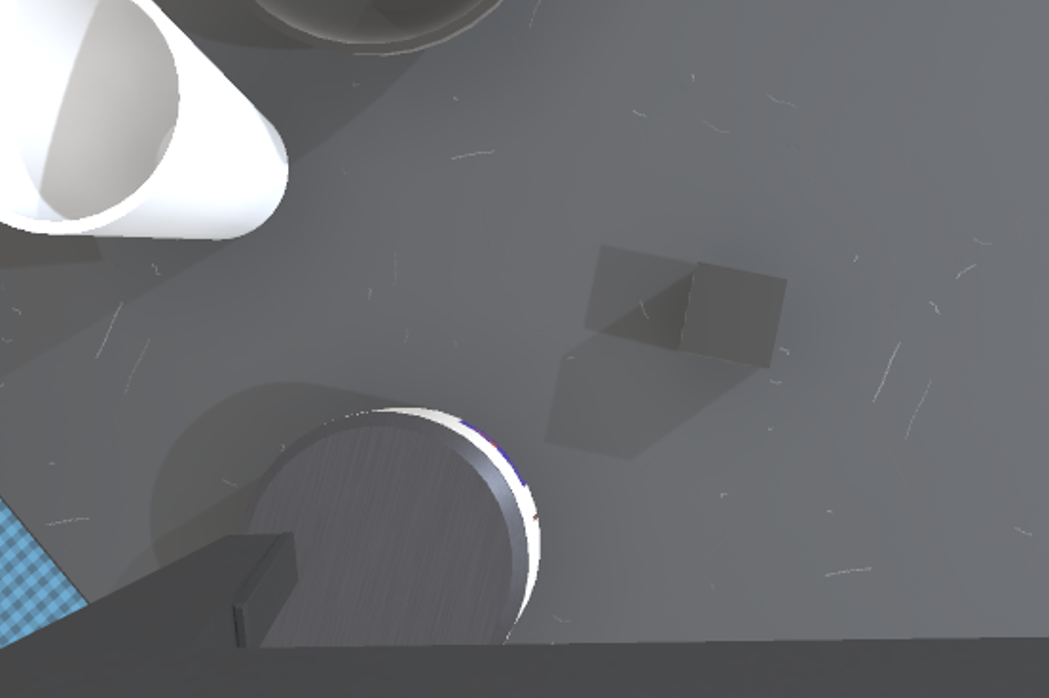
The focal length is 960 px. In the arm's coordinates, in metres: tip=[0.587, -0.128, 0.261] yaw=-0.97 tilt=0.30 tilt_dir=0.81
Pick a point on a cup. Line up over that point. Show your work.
Cup: at (97, 116)
Where the gripper would land: (694, 434)
Gap right in the image ~ -0.176 m
Gap up in the image ~ 0.097 m
Image right, in the arm's axes = (cos(yaw), sin(yaw)) = (cos(-0.97), sin(-0.97)) = (0.565, -0.825)
Image up, in the arm's axes = (-sin(yaw), cos(yaw)) = (0.825, 0.565)
Move = gap right * image right + gap up * image up = -0.176 * (0.565, -0.825) + 0.097 * (0.825, 0.565) = (-0.019, 0.200) m
Goal = tip + move = (0.587, -0.128) + (-0.019, 0.200) = (0.568, 0.072) m
Distance to move = sqrt((-0.019)**2 + 0.200**2) = 0.201 m
Already lined up (within 0.02 m)? 0.201 >= 0.02, so no
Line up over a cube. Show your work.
Cube: at (733, 315)
Where the gripper would land: (694, 434)
Gap right in the image ~ 0.010 m
Gap up in the image ~ 0.036 m
Image right, in the arm's axes = (cos(yaw), sin(yaw)) = (cos(-0.97), sin(-0.97)) = (0.565, -0.825)
Image up, in the arm's axes = (-sin(yaw), cos(yaw)) = (0.825, 0.565)
Move = gap right * image right + gap up * image up = 0.010 * (0.565, -0.825) + 0.036 * (0.825, 0.565) = (0.035, 0.012) m
Goal = tip + move = (0.587, -0.128) + (0.035, 0.012) = (0.622, -0.116) m
Distance to move = sqrt(0.035**2 + 0.012**2) = 0.037 m
Already lined up (within 0.02 m)? 0.037 >= 0.02, so no
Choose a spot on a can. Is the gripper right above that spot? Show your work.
Can: at (399, 533)
Where the gripper would land: (694, 434)
Gap right in the image ~ -0.085 m
Gap up in the image ~ -0.025 m
Image right, in the arm's axes = (cos(yaw), sin(yaw)) = (cos(-0.97), sin(-0.97)) = (0.565, -0.825)
Image up, in the arm's axes = (-sin(yaw), cos(yaw)) = (0.825, 0.565)
Move = gap right * image right + gap up * image up = -0.085 * (0.565, -0.825) + (-0.025) * (0.825, 0.565) = (-0.069, 0.056) m
Goal = tip + move = (0.587, -0.128) + (-0.069, 0.056) = (0.518, -0.072) m
Distance to move = sqrt((-0.069)**2 + 0.056**2) = 0.089 m
Lined up (within 0.02 m)? 0.089 >= 0.02, so no
